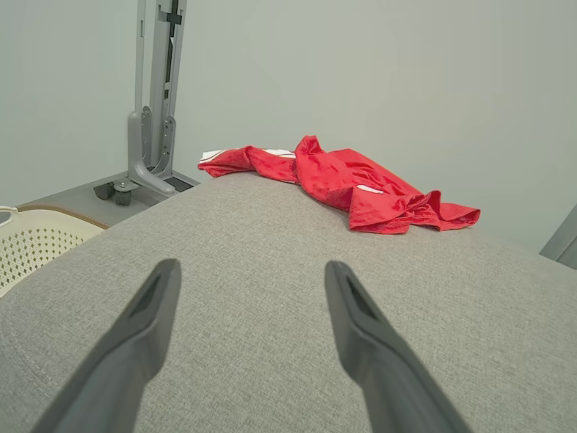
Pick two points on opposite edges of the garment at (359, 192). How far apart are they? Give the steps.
Physical size ≈ 29.7 cm
Endpoints: (242, 148), (453, 228)
Size in the image = √((453 - 242)² + (228 - 148)²) = 226 px
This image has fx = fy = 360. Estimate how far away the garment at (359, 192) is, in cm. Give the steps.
Distance = focal length × physical size / size in the image = 360 × 29.7 / 226 = 47.3 cm
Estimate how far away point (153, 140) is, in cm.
102.8
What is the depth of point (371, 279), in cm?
31.9
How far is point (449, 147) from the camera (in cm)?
72.5
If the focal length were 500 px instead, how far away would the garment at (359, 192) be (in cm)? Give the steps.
Distance = focal length × physical size / size in the image = 500 × 29.7 / 226 = 65.7 cm
